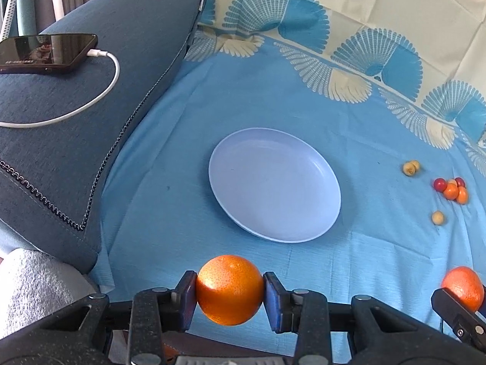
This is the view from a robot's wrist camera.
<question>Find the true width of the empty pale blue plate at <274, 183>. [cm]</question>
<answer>About 19.4 cm across.</answer>
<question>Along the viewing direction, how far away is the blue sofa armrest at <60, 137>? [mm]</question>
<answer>230 mm or so.</answer>
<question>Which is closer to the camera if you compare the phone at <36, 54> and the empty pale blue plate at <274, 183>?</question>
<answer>Closer: the phone</answer>
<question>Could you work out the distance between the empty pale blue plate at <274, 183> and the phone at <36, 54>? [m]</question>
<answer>It comes to 0.356 m.</answer>
